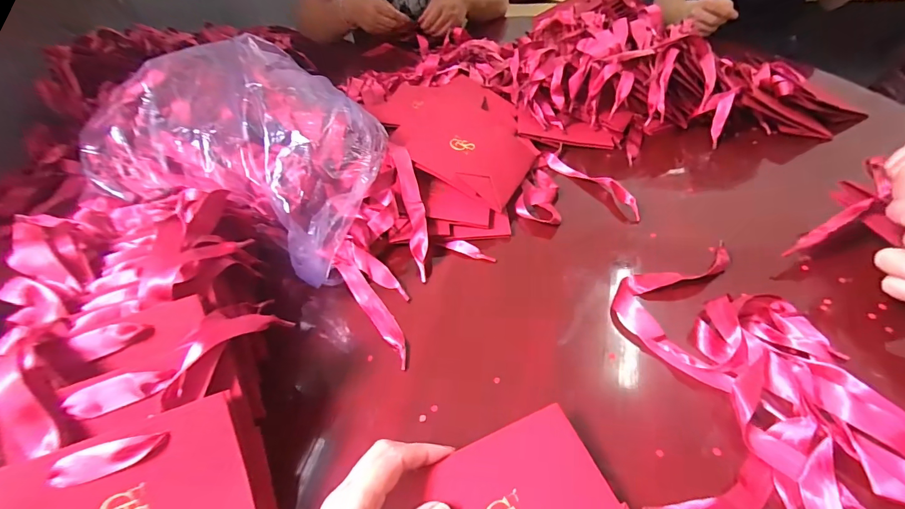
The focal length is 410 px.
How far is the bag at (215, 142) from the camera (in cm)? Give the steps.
Edge pixels: (110, 92), (363, 199)
True span ≈ 31.6 cm
Span in pixels = √((363 − 110)² + (199 − 92)²) = 275 px
Depth = focal length × true span ÷ span in pixels = 410 × 31.6 ÷ 275 = 47.1 cm
